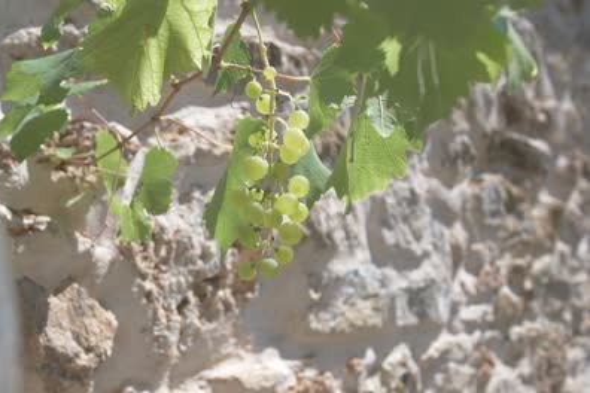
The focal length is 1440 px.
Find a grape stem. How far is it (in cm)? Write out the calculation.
Position in the image: (271, 119)
Endpoints: (254, 9), (268, 253)
Size in pixels = √((268 − 254)² + (253 − 9)²) = 244 px
True size ≈ 15.1 cm
Distance from the camera = focal length × true size ÷ size in pixels = 1440 × 15.1 ÷ 244 = 89.1 cm
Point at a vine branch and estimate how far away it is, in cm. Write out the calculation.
Position in the image: (261, 72)
Endpoints: (219, 64), (310, 79)
Size in pixels = √((310 − 219)² + (79 − 64)²) = 92 px
True size ≈ 5.9 cm
Distance from the camera = focal length × true size ÷ size in pixels = 1440 × 5.9 ÷ 92 = 92.3 cm
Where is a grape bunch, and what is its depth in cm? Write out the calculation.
Position in the image: (273, 185)
Endpoints: (268, 277), (274, 70)
Size in pixels = √((274 − 268)² + (277 − 70)²) = 207 px
True size ≈ 12.7 cm
Distance from the camera = focal length × true size ÷ size in pixels = 1440 × 12.7 ÷ 207 = 88.3 cm
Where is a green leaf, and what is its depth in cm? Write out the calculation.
Position in the image: (228, 188)
Endpoints: (222, 253), (249, 118)
Size in pixels = √((249 − 222)² + (253 − 118)²) = 138 px
True size ≈ 9.0 cm
Distance from the camera = focal length × true size ÷ size in pixels = 1440 × 9.0 ÷ 138 = 93.9 cm
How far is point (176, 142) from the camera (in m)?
1.151
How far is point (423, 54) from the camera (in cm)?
73.0
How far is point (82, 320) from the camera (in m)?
1.049
